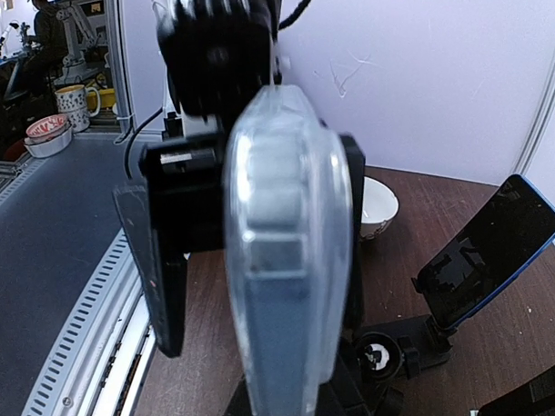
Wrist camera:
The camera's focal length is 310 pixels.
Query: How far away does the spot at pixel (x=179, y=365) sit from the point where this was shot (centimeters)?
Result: 29.5
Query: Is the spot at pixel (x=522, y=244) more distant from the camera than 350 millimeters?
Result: No
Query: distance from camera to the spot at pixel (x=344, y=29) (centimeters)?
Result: 52.7
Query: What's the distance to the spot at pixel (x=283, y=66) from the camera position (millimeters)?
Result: 591
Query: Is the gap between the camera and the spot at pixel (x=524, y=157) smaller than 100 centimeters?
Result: Yes
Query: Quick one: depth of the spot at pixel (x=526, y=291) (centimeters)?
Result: 38.2
